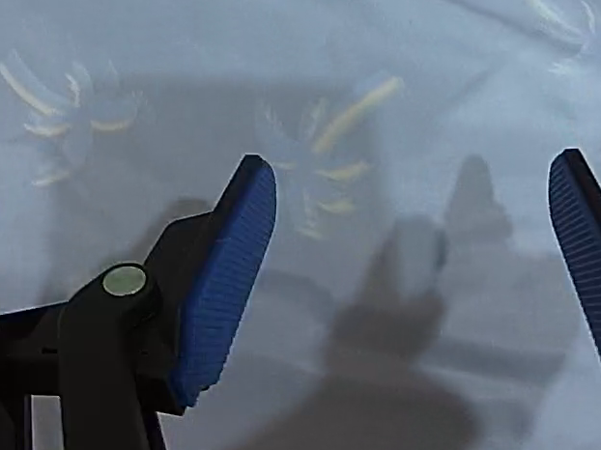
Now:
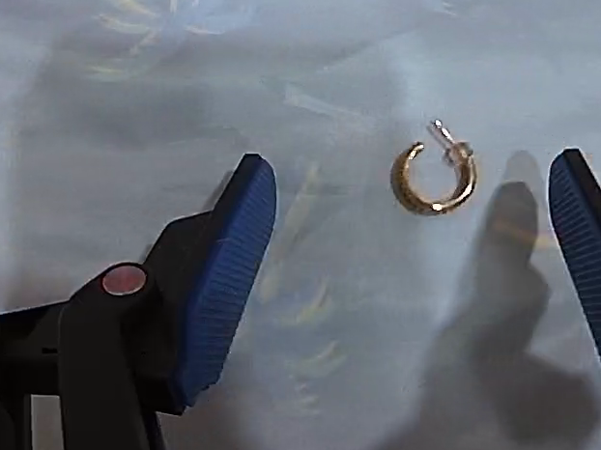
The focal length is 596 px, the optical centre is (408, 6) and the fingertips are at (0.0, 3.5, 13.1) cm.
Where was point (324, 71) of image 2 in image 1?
out of view
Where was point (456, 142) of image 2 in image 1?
out of view
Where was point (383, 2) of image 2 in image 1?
out of view
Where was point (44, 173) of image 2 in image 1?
[514, 139]
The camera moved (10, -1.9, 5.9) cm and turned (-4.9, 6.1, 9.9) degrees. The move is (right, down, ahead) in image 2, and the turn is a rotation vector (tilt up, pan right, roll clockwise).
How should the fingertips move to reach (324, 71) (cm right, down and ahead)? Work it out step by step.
Match in image 1: out of view, so can't triangulate
Estimated depth ≈ 14.0 cm
Right of the camera = (x − centre x) × depth ÷ focal length = (324 − 408) × 14.0 ÷ 596 = -2.0 cm
Down from the camera = (y − centre y) × depth ÷ focal length = (71 − 6) × 14.0 ÷ 596 = 1.5 cm
Offset = (right, down, depth) − fingertips = (-2.0, 1.5, 14.0) − (0.0, 3.5, 13.1) = (-2.0, -2.0, 0.9) cm
Between the fingers? maybe
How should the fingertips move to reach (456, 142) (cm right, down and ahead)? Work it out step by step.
Match in image 1: out of view, so can't triangulate
Estimated depth ≈ 13.6 cm
Right of the camera = (x − centre x) × depth ÷ focal length = (456 − 408) × 13.6 ÷ 596 = 1.1 cm
Down from the camera = (y − centre y) × depth ÷ focal length = (142 − 6) × 13.6 ÷ 596 = 3.1 cm
Offset = (right, down, depth) − fingertips = (1.1, 3.1, 13.6) − (0.0, 3.5, 13.1) = (1.1, -0.4, 0.5) cm
Between the fingers? maybe
